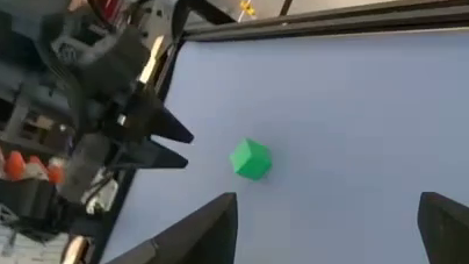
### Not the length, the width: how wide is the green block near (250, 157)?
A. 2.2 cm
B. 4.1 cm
B

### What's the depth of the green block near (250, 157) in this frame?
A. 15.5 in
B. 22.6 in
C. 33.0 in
A

